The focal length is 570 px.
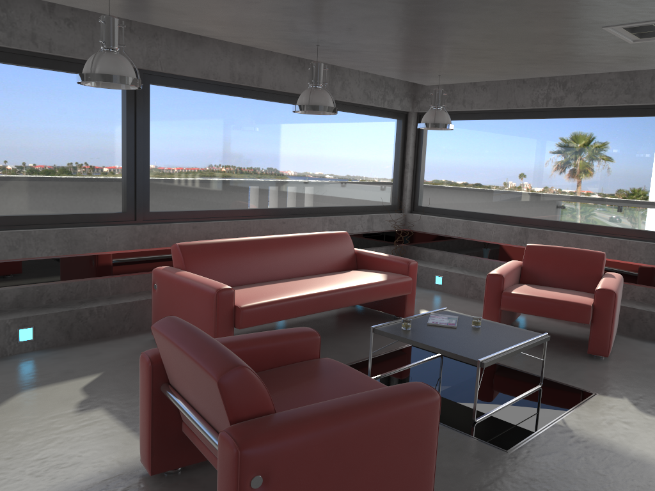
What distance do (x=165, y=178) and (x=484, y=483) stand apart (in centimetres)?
425

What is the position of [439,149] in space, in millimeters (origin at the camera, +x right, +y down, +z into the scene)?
(1632, -1391, 8249)

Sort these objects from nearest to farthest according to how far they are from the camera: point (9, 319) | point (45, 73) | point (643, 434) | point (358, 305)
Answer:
1. point (643, 434)
2. point (9, 319)
3. point (45, 73)
4. point (358, 305)

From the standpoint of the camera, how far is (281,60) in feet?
21.3

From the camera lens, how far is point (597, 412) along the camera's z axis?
159 inches

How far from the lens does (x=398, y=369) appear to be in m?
4.66

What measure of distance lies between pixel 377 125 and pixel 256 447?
21.5 ft

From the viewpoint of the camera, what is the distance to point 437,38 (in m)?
4.33

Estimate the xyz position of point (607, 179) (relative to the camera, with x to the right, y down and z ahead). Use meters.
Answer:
(3.28, -0.78, 6.64)

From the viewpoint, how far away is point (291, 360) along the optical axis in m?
3.28

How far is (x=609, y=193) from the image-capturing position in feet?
21.8

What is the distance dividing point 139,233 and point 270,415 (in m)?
3.79

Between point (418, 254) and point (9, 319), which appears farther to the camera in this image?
point (418, 254)

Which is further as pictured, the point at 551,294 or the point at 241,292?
the point at 551,294

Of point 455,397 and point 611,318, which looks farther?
point 611,318

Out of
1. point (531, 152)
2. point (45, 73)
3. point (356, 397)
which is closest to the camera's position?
point (356, 397)

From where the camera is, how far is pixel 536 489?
9.89 ft

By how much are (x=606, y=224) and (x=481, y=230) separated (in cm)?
155

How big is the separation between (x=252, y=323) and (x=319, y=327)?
1357 mm

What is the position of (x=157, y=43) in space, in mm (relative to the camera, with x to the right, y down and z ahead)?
(-1625, -1937, 5428)

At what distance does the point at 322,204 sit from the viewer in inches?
295

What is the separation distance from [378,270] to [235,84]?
101 inches

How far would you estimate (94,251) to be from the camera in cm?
528
